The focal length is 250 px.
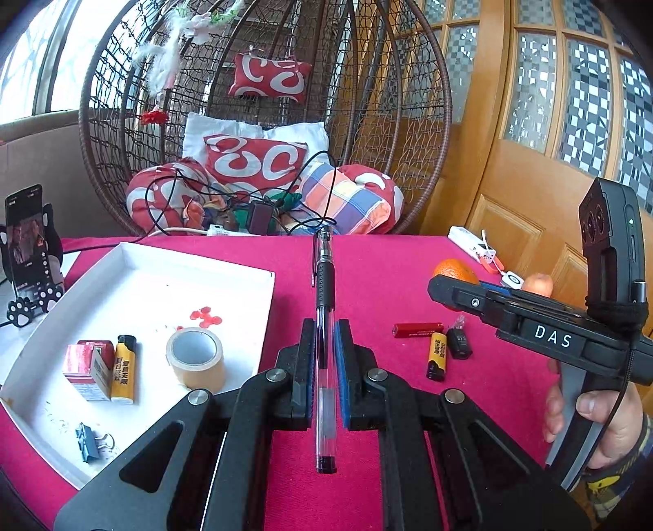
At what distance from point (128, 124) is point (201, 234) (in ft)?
1.51

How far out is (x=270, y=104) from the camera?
93.1 centimetres

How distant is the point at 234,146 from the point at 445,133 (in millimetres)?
707

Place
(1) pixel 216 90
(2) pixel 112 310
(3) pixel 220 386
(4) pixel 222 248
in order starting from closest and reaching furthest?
(3) pixel 220 386 < (2) pixel 112 310 < (4) pixel 222 248 < (1) pixel 216 90

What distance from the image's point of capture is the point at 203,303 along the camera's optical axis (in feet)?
1.00

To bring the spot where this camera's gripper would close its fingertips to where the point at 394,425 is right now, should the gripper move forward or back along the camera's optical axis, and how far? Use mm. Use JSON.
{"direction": "back", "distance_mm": 72}

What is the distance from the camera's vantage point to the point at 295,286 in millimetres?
389

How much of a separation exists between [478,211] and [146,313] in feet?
2.93

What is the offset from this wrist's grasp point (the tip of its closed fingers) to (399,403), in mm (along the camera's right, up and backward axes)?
(24, -7, 63)

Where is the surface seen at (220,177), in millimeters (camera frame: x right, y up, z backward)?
(-342, 303, -756)

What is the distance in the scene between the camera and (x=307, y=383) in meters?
0.08

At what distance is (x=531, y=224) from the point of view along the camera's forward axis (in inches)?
20.68

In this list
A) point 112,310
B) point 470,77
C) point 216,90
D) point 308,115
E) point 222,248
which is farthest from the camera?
point 308,115

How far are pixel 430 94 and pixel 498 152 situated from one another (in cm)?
29.4

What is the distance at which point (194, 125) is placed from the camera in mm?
748

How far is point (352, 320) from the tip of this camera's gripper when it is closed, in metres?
0.23

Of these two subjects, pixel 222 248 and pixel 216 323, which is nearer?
pixel 216 323

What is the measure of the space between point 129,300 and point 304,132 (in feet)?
3.04

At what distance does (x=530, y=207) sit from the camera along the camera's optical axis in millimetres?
520

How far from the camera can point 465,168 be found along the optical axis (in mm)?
692

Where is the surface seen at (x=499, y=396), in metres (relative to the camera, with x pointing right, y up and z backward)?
(0.246, -0.179, -0.251)

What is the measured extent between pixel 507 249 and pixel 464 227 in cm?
18.6

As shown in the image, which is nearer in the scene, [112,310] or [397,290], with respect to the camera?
[112,310]

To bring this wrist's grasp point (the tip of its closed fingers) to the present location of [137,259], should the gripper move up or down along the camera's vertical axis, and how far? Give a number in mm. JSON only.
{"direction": "up", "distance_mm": 46}

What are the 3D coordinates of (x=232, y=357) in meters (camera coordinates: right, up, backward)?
(-0.099, -0.098, -0.251)

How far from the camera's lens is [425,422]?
0.215 feet

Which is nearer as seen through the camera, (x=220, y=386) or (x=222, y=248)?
(x=220, y=386)
